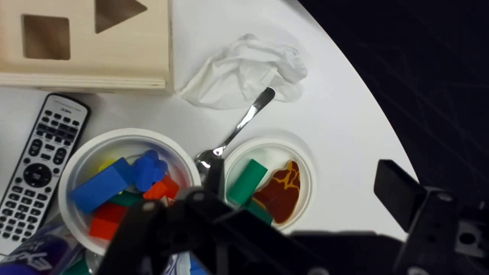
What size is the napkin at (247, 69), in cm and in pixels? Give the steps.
Physical span ≈ 14.6 cm
Opposite edges: (194, 76), (303, 63)
Apparent span = √((303 - 194)² + (76 - 63)²) = 110 px
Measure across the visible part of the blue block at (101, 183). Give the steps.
Physical span ≈ 2.9 cm
Opposite edges: (95, 175), (111, 197)
Apparent span = √((111 - 95)² + (197 - 175)²) = 27 px
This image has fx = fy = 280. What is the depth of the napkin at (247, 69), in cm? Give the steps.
Distance from the camera = focal length × physical span / apparent span = 280 × 14.6 / 110 = 37.2 cm
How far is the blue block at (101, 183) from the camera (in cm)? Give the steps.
Distance from the camera = focal length × physical span / apparent span = 280 × 2.9 / 27 = 30.1 cm
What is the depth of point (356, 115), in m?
0.441
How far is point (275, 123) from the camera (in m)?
0.415
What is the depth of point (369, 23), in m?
1.170
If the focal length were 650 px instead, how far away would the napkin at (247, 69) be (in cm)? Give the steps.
Distance from the camera = focal length × physical span / apparent span = 650 × 14.6 / 110 = 86.3 cm
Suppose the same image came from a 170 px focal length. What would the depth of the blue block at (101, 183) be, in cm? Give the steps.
Distance from the camera = focal length × physical span / apparent span = 170 × 2.9 / 27 = 18.3 cm
